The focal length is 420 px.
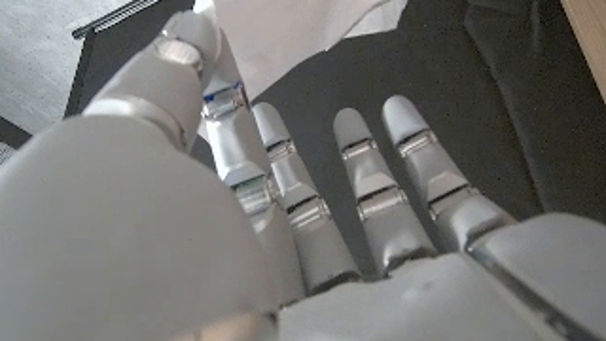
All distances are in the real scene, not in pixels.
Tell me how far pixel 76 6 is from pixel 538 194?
1.12 meters

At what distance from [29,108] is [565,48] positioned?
1.52 metres

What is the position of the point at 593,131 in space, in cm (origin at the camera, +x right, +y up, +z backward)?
(31.6, 3.8, -47.8)

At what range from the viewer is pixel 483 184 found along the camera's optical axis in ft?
1.60

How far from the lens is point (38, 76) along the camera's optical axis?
1277 millimetres

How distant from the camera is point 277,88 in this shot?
652 millimetres

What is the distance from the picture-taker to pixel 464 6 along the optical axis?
60.4 cm

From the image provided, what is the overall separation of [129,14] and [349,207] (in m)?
0.75

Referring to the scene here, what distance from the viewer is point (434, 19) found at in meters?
0.61

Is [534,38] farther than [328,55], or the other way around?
[328,55]

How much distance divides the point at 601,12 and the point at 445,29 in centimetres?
19.1

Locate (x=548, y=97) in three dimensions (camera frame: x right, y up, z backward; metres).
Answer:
(0.284, 0.077, -0.508)

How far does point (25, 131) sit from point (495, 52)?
1.58 metres

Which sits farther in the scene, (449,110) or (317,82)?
(317,82)

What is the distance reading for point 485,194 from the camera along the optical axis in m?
0.48

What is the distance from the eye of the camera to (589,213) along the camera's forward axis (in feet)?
1.47

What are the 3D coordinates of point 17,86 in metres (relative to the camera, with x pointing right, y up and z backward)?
(-0.912, 0.247, -1.307)

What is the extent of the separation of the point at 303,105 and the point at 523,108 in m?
0.28

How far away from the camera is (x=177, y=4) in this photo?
913 millimetres

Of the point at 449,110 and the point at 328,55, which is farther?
the point at 328,55

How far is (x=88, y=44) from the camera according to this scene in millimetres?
981
